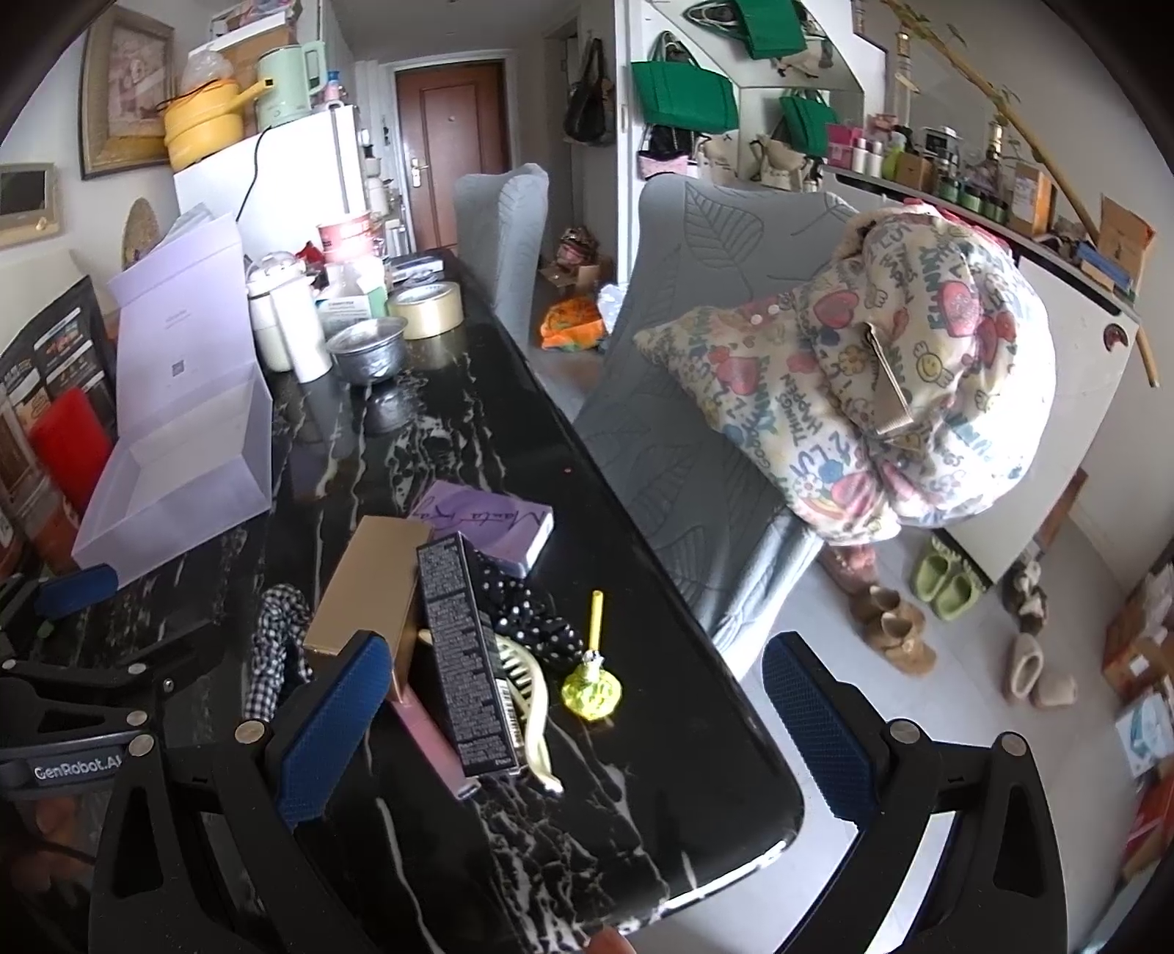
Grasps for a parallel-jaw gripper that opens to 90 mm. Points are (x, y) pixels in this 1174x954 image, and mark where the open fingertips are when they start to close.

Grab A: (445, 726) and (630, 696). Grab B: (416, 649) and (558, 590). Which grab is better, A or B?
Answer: A

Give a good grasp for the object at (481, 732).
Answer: [[437, 690], [612, 645]]

